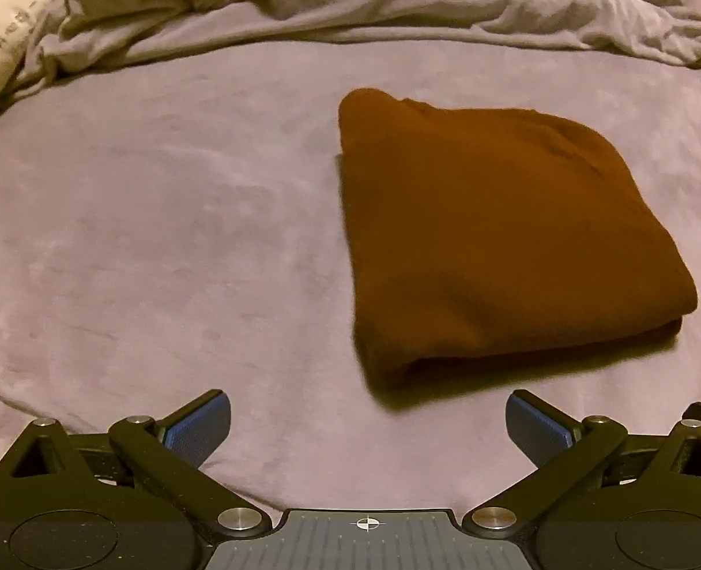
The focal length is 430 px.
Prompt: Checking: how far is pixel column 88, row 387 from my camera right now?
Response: 0.243 m

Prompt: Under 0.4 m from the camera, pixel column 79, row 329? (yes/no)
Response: yes

